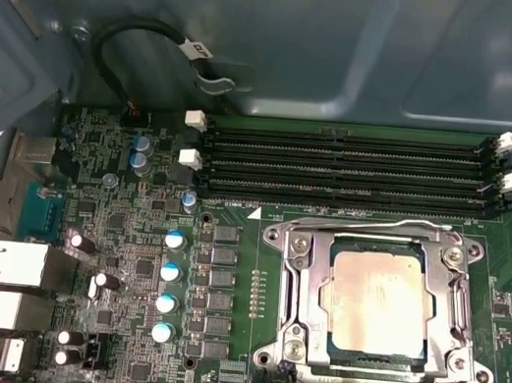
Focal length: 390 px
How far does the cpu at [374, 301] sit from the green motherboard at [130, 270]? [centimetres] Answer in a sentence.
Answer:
I get 11.2 cm.
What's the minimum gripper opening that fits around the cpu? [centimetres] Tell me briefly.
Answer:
Somewhere near 4.6 cm.
